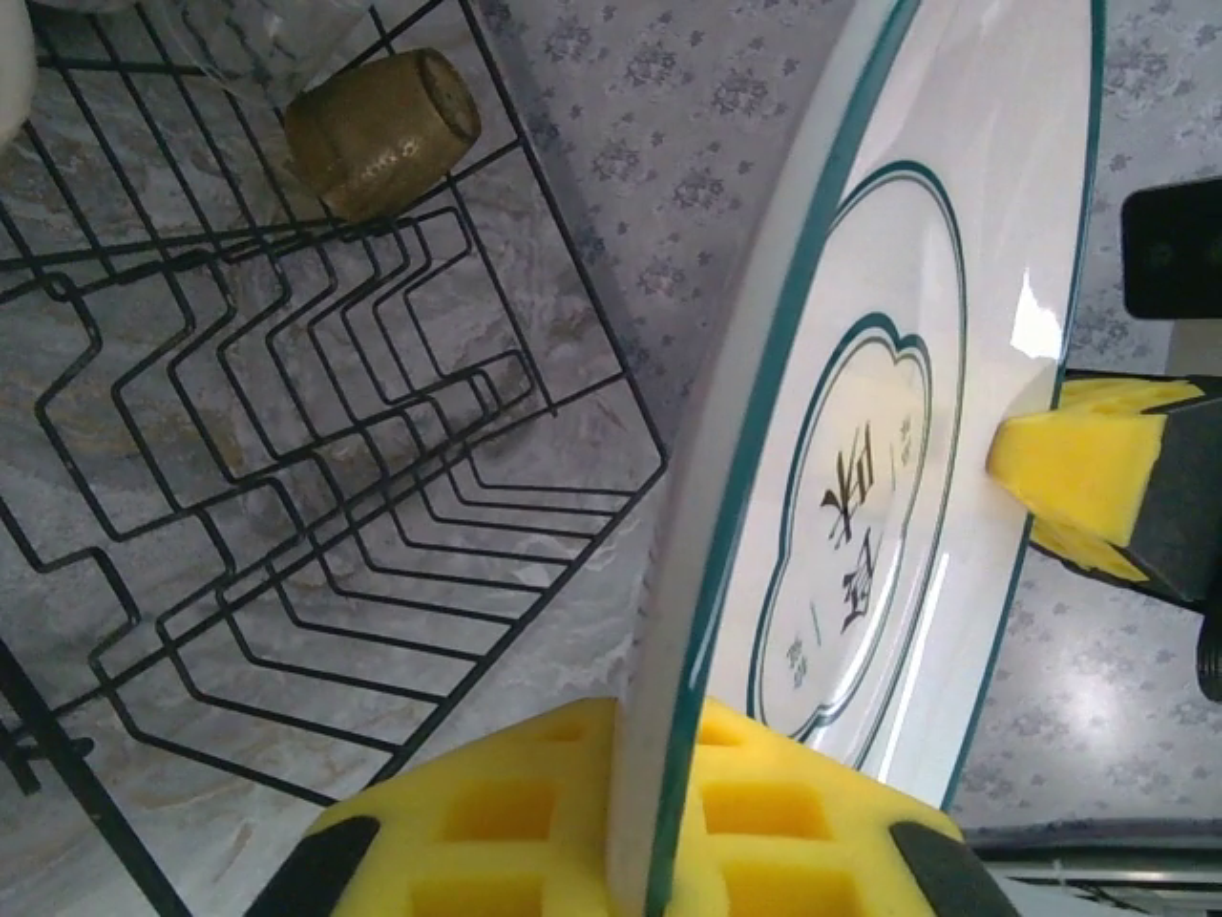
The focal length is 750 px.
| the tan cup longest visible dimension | 9.8 cm |
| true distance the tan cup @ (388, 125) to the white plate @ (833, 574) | 33.5 cm |
